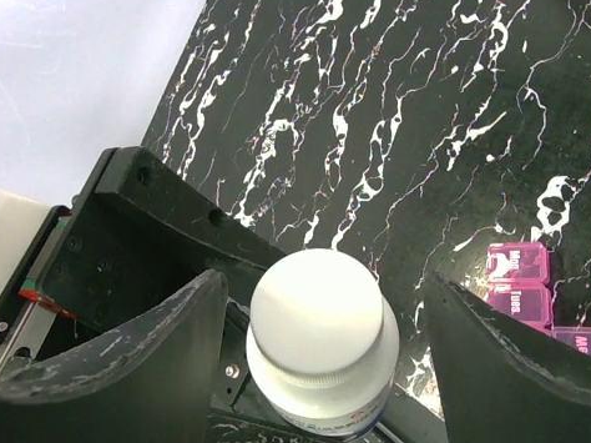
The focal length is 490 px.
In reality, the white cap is 1.5 inches wide.
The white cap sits 5.5 inches from the camera.
